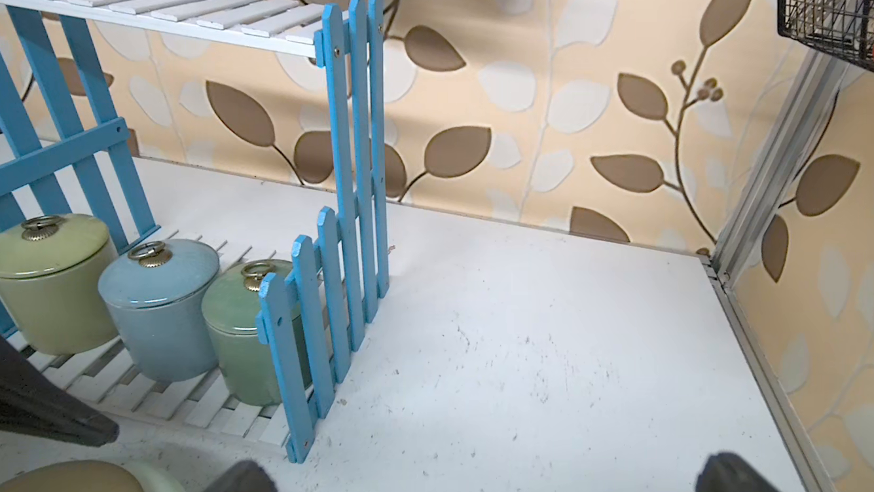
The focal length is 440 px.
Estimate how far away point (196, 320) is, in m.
0.35
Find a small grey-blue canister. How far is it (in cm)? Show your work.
Location: (152, 286)
Edges: (156, 380), (159, 241)
Size in the image = sqrt((159 - 156)^2 + (380 - 241)^2) = 139 px
True size: about 11.2 cm
Distance = focal length * true size / size in the image = 440 * 11.2 / 139 = 35.5 cm
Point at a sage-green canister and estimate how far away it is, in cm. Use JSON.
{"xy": [43, 262], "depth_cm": 34.2}
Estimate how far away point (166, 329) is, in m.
0.34
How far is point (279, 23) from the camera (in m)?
0.31
